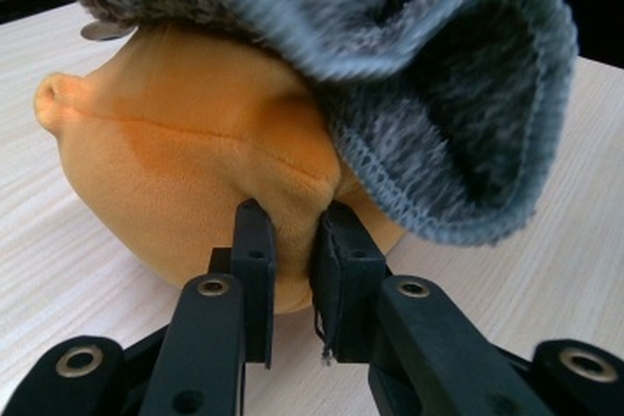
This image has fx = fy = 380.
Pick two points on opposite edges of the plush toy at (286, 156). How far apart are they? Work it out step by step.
Physical size ≈ 13.9 cm
Edge pixels: (62, 156), (553, 156)
Size in the image = 553 − 62 = 491 px
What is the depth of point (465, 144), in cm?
10.1
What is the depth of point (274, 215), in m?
0.095
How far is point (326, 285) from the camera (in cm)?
8.6
